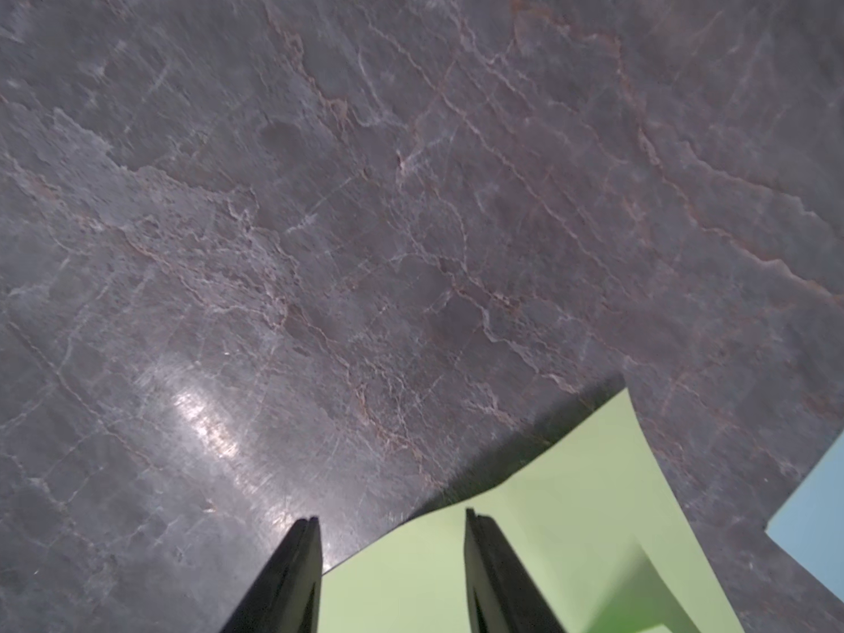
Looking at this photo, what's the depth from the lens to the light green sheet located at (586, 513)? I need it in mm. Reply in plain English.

From the viewpoint of this photo, the light green sheet located at (586, 513) is 148 mm away.

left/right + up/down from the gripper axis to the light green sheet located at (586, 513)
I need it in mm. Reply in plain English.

The in-plane displacement from the gripper axis to the light green sheet located at (586, 513) amounts to 78 mm to the right and 38 mm down.

